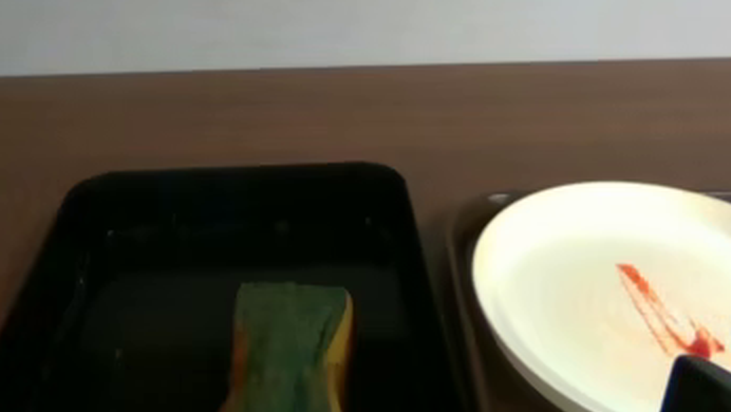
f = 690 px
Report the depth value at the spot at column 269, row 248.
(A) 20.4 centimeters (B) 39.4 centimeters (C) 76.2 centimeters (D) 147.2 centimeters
(B) 39.4 centimeters

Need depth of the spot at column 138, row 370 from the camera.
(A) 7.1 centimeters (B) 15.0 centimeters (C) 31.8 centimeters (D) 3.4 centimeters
(C) 31.8 centimeters

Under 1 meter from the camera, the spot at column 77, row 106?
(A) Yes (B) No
(A) Yes

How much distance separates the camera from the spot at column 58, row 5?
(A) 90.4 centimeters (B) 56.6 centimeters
(B) 56.6 centimeters

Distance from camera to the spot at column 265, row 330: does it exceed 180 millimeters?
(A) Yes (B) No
(A) Yes

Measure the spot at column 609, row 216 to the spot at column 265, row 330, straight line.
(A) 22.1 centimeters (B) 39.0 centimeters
(A) 22.1 centimeters

